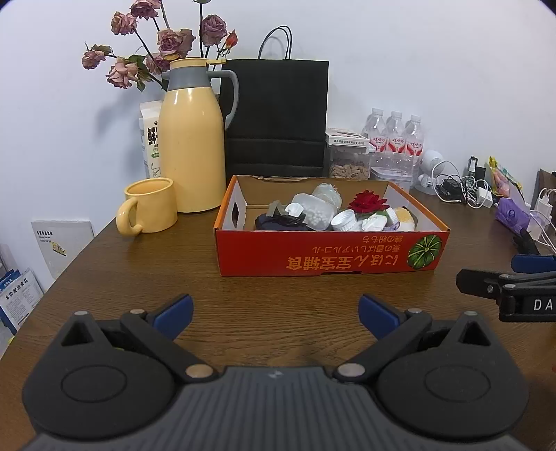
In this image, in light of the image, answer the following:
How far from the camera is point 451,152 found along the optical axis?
70.5 cm

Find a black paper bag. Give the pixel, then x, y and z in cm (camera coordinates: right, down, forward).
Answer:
[278, 114], at (0.6, -27.8, 57.1)

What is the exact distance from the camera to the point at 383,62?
0.58 m

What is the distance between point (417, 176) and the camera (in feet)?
2.34

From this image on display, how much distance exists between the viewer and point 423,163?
2.236 ft

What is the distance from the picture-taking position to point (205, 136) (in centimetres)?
46.1

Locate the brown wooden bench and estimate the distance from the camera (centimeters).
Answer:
(104,277), 32.0 centimeters

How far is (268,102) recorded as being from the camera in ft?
1.84

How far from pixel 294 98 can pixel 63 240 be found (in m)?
1.07

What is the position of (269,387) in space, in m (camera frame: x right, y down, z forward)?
(-0.002, 0.036, 0.052)

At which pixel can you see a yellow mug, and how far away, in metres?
(150, 206), 0.414 metres

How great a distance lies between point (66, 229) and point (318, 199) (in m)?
1.03

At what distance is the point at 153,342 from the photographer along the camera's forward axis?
6.9 cm

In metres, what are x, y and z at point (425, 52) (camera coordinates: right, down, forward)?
(0.458, -0.550, 0.553)

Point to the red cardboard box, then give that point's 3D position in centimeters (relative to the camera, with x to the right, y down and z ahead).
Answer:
(330, 254), at (6.8, 3.0, 32.4)

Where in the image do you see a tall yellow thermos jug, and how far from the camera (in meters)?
[193, 138], 0.450 meters

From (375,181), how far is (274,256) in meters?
0.32

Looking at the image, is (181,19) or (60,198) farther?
(60,198)

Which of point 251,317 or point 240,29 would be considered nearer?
point 251,317

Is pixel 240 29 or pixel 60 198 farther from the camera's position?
pixel 60 198

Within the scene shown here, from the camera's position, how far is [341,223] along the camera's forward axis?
38.7 cm

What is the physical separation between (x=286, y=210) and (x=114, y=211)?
727 mm
